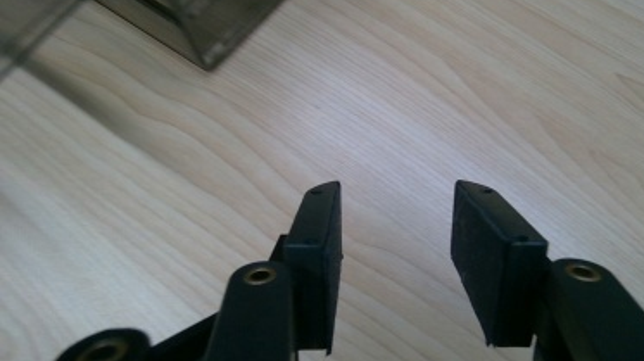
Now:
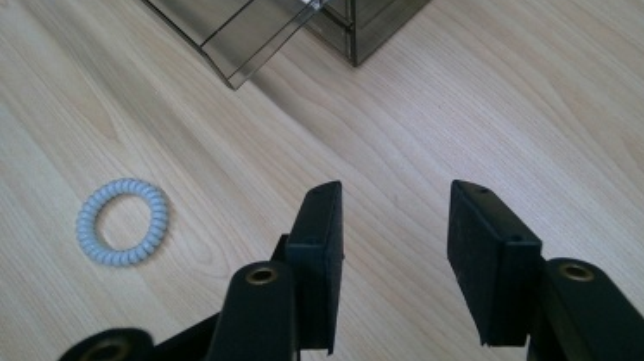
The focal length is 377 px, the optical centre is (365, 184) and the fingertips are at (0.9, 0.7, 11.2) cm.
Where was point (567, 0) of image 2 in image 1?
out of view
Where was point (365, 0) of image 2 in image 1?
out of view
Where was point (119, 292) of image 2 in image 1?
out of view
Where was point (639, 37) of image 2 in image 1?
[538, 3]
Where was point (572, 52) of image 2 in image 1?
[467, 27]
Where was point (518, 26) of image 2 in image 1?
[403, 4]
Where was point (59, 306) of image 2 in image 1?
out of view
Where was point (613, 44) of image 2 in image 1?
[511, 13]
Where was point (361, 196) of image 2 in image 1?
[222, 230]
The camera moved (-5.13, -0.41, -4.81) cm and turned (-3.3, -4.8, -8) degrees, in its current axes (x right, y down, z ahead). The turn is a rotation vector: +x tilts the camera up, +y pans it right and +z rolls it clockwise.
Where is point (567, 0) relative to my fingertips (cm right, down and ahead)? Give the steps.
Same point in image 1: out of view, so can't triangulate
Depth by eye ~ 27.5 cm
Right of the camera ~ 14.9 cm
Down from the camera ~ -13.6 cm
From the fingertips = (right, down, depth) - fingertips = (14.9, -13.6, 27.5) - (0.9, 0.7, 11.2) = (14.0, -14.3, 16.3) cm
Between the fingers? no
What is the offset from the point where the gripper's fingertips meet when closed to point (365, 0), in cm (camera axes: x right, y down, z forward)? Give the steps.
Same point in image 1: out of view, so can't triangulate
Depth by eye ~ 20.7 cm
Right of the camera = (x - centre x) * depth / focal length = (365 - 365) * 20.7 / 377 = 0.0 cm
Down from the camera = (y - centre y) * depth / focal length = (0 - 184) * 20.7 / 377 = -10.1 cm
From the fingertips = (right, down, depth) - fingertips = (0.0, -10.1, 20.7) - (0.9, 0.7, 11.2) = (-0.9, -10.8, 9.5) cm
Between the fingers? no
